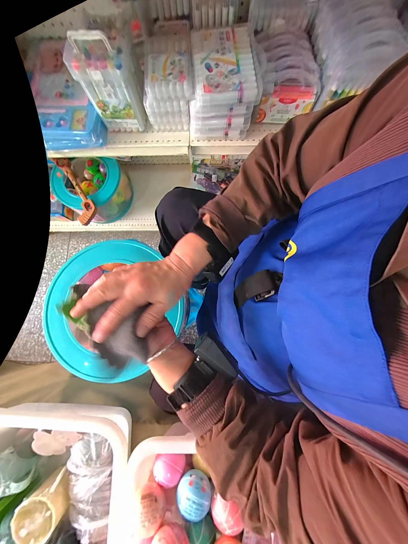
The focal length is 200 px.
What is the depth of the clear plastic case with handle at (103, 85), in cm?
46.9
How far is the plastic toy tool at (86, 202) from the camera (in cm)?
86.5
